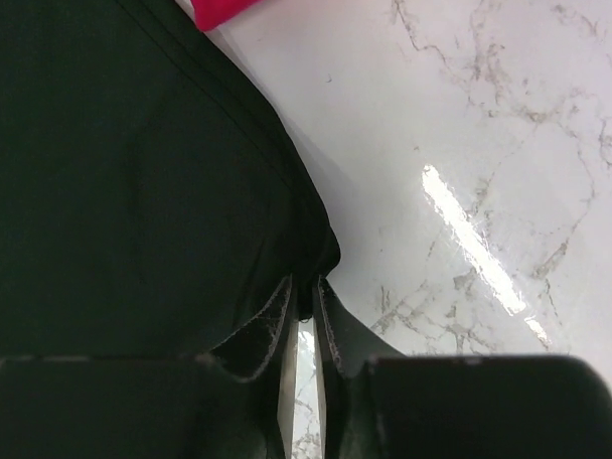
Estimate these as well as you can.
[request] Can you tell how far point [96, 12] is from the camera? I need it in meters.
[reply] 0.146 meters, roughly.
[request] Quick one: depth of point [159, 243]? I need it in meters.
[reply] Its depth is about 0.160 meters.
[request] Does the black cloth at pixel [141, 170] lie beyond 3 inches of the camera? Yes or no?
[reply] yes
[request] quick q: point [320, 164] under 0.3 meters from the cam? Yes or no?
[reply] yes
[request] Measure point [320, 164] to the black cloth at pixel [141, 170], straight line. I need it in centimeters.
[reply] Looks like 7.1 centimeters.
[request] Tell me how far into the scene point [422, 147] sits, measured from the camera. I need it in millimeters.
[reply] 137 millimeters from the camera.
